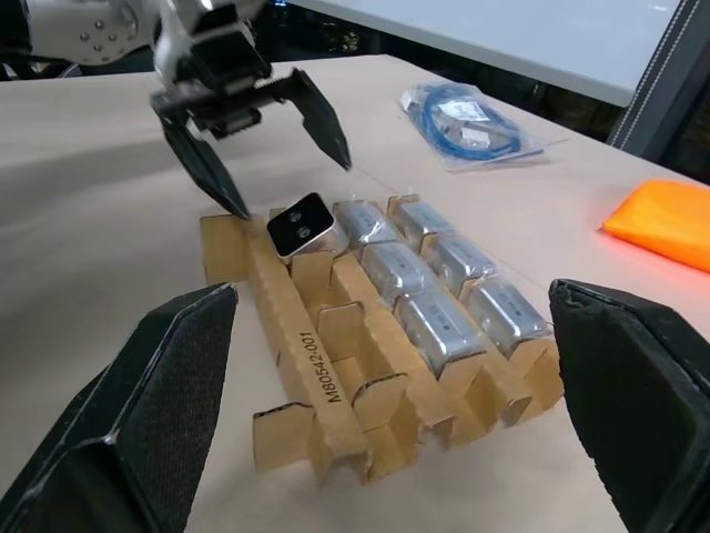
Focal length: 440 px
<question>Is point 459,496 more distant from the camera than 19 inches? Write 1 for yes and 0 for no.</question>
<answer>0</answer>
<question>Is point 205,127 more distant from the camera than 8 inches? Write 1 for yes and 0 for no.</question>
<answer>1</answer>
<question>Is point 372,439 more distant from the camera than 4 inches? Write 1 for yes and 0 for no.</question>
<answer>1</answer>
<question>Is point 63,210 more distant from the camera than 24 inches? Write 1 for yes and 0 for no.</question>
<answer>0</answer>
<question>Is point 479,442 more distant from the camera than 4 inches? Write 1 for yes and 0 for no.</question>
<answer>1</answer>
<question>Is point 346,500 more distant from the camera than 10 inches? Write 1 for yes and 0 for no.</question>
<answer>0</answer>
